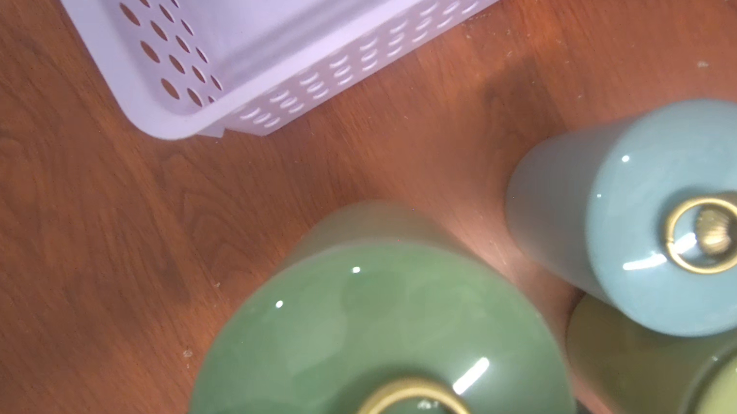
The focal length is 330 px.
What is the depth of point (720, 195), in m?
0.103
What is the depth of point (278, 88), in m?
0.118
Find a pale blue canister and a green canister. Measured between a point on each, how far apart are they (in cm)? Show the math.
Pale blue canister: pixel (660, 207), depth ≈ 10.6 cm
Green canister: pixel (385, 366), depth ≈ 5.8 cm
Offset in the image plane ≈ 9.3 cm
Depth offset = 10.6 - 5.8 = 4.8 cm
Total distance = √(offset in the image plane² + depth offset²) = √(9.3² + 4.8²) = 10.5 cm
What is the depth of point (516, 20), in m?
0.191
